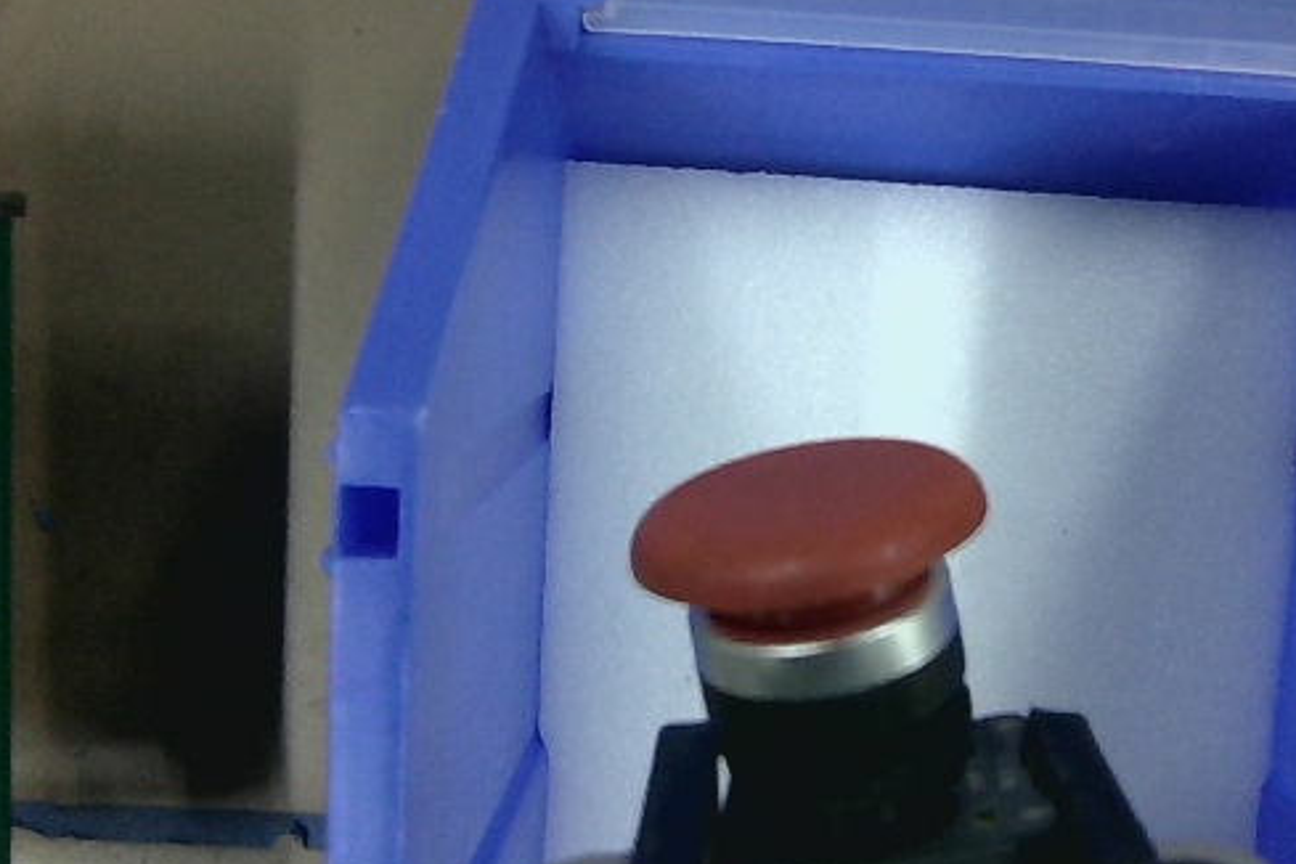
Q: How much length does the red button have? In m, please.
A: 0.041m
